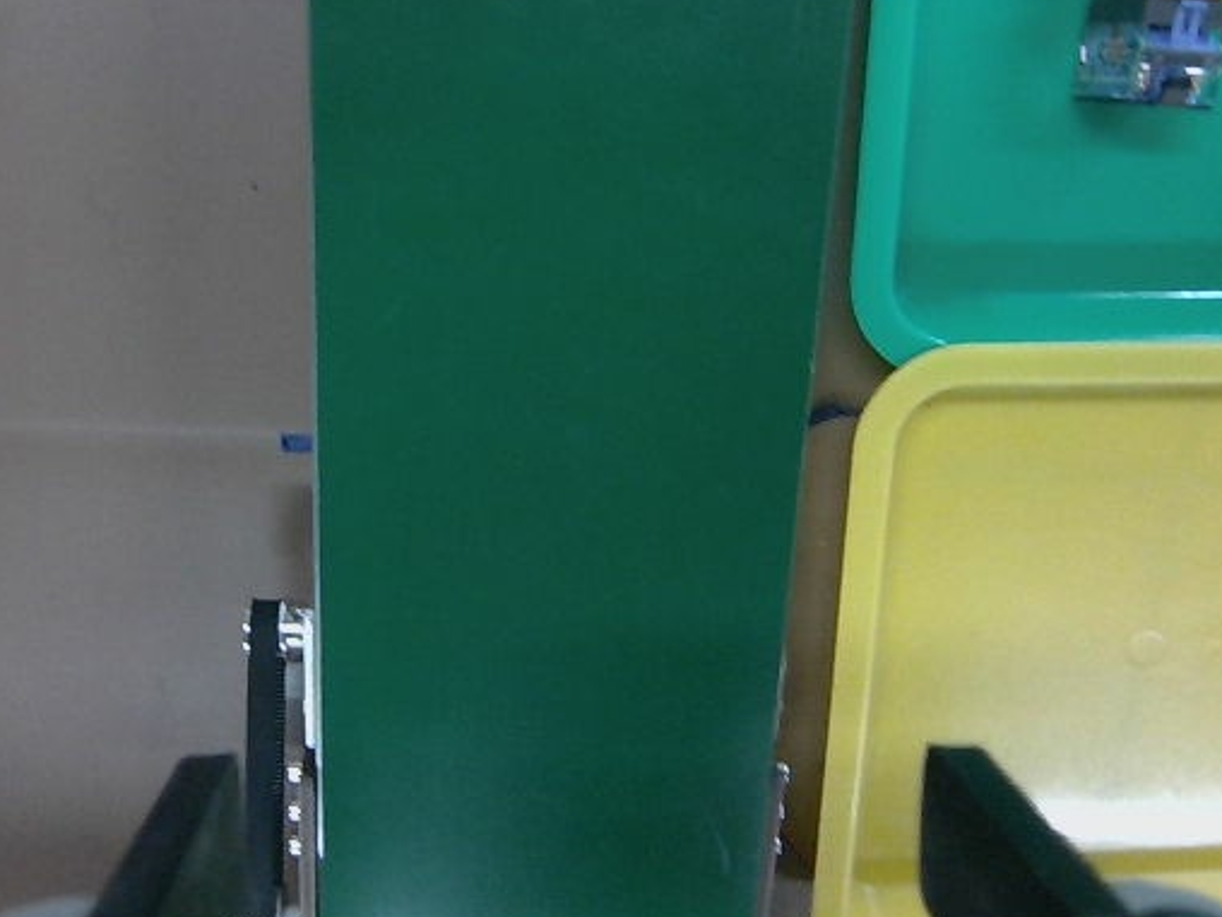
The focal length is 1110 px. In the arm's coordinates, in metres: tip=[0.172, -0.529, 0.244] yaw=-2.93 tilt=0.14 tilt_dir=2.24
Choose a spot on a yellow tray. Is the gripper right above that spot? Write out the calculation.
Yellow tray: pixel (1066, 590)
Where the gripper would land: (497, 441)
Offset right in the picture ≈ 0.224 m
Offset up in the picture ≈ -0.087 m
Picture right, in the arm's axes = (cos(yaw), sin(yaw)) = (cos(-2.93), sin(-2.93)) = (-0.978, -0.210)
Picture up, in the arm's axes = (-sin(yaw), cos(yaw)) = (0.210, -0.978)
Move = offset right * picture right + offset up * picture up = 0.224 * (-0.978, -0.210) + (-0.087) * (0.210, -0.978) = (-0.237, 0.038) m
New position = tip + move = (0.172, -0.529) + (-0.237, 0.038) = (-0.065, -0.491) m
Distance to move = sqrt((-0.237)^2 + 0.038^2) = 0.240 m
Lined up (within 0.02 m)? 0.240 >= 0.02, so no
